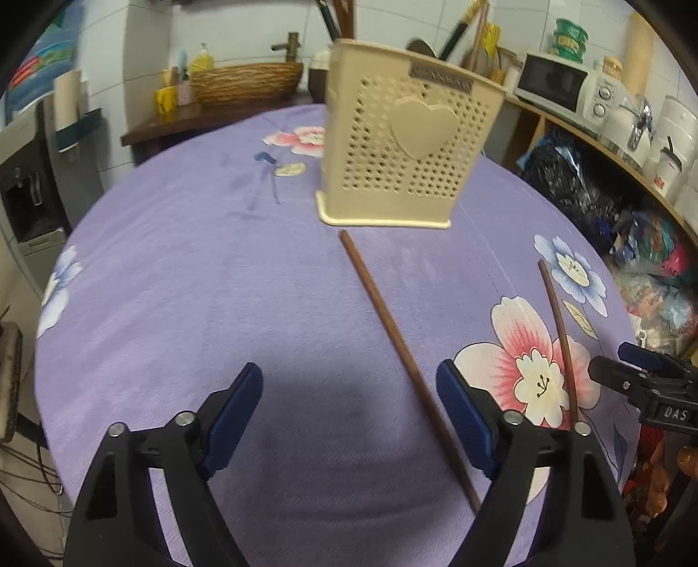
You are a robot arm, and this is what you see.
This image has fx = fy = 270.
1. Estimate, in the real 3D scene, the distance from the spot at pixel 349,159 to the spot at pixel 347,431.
Approximately 0.178 m.
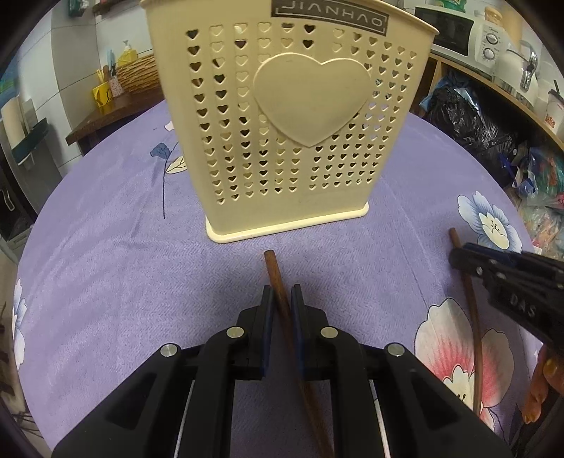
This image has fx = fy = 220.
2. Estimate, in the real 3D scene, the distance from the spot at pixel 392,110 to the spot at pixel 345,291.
Approximately 0.113 m.
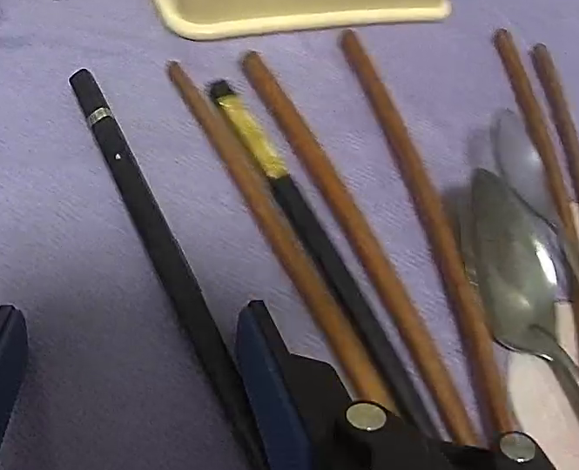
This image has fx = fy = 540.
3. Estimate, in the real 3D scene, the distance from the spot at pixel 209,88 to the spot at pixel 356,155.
Approximately 0.051 m.
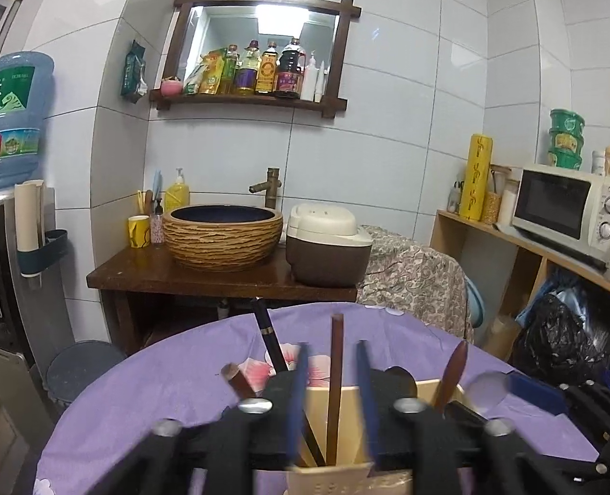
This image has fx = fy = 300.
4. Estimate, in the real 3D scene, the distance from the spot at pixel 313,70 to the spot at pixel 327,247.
Approximately 0.703 m.
